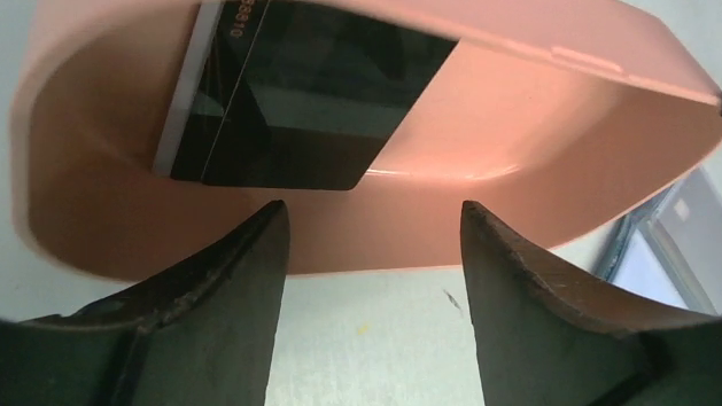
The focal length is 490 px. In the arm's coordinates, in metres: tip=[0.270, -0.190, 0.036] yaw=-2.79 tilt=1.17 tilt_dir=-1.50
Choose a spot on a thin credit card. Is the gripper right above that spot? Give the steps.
Thin credit card: at (317, 73)
Going straight down, the gripper lands at: (341, 216)
Offset right in the picture: about -0.031 m
Offset up in the picture: about 0.029 m
Picture right, in the arm's axes = (cos(yaw), sin(yaw)) = (cos(-2.79), sin(-2.79)) = (-0.939, -0.344)
Picture up, in the arm's axes = (-sin(yaw), cos(yaw)) = (0.344, -0.939)
Move = offset right * picture right + offset up * picture up = -0.031 * (-0.939, -0.344) + 0.029 * (0.344, -0.939) = (0.039, -0.017) m
Target = tip + move = (0.270, -0.190) + (0.039, -0.017) = (0.309, -0.207) m
Length of the move = sqrt(0.039^2 + (-0.017)^2) = 0.043 m
Lined up (within 0.02 m)? 0.043 >= 0.02, so no
